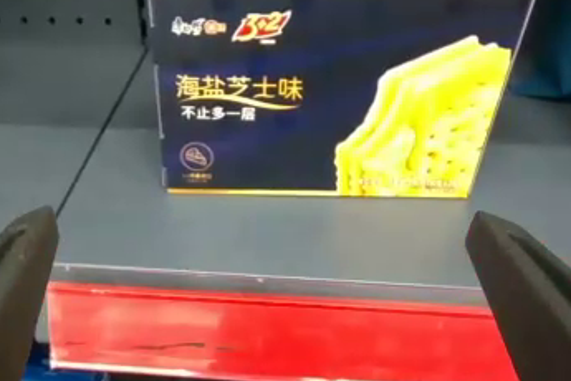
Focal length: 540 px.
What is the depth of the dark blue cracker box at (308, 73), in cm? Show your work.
True size ≈ 17.2 cm
Endpoints: (154, 70), (508, 78)
Size in pixels = √((508 - 154)² + (78 - 70)²) = 354 px
Distance from the camera = focal length · true size / size in pixels = 540 · 17.2 / 354 = 26.2 cm
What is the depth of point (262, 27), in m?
0.25
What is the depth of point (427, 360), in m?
0.25
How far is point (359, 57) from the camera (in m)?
0.26
